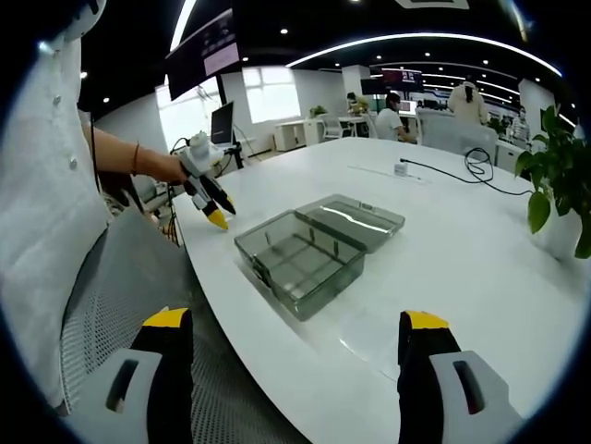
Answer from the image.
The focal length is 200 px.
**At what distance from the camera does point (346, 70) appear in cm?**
444.3

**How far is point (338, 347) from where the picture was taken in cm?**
17.4

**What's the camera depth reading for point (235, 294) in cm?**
25.9

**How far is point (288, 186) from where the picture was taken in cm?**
58.3

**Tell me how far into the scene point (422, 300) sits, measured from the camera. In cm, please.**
19.5

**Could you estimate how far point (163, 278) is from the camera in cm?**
25.4

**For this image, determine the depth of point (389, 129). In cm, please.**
180.6

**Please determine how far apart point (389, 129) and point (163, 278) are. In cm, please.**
230.0

